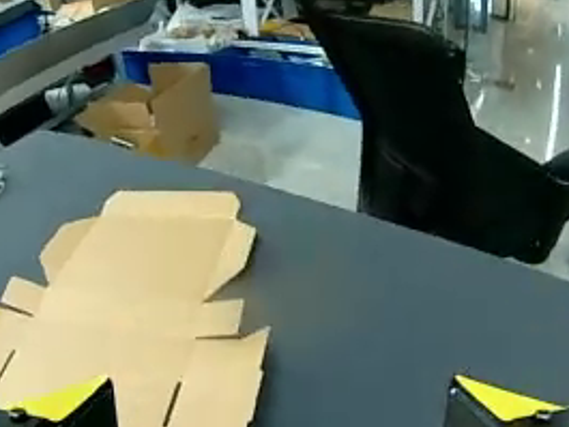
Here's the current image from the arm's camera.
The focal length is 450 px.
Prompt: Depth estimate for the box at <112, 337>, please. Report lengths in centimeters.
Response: approximately 40.1 cm

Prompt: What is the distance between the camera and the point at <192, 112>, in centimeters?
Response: approximately 205.1 cm

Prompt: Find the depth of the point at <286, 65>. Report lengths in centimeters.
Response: approximately 239.5 cm

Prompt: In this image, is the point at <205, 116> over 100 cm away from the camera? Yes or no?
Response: yes

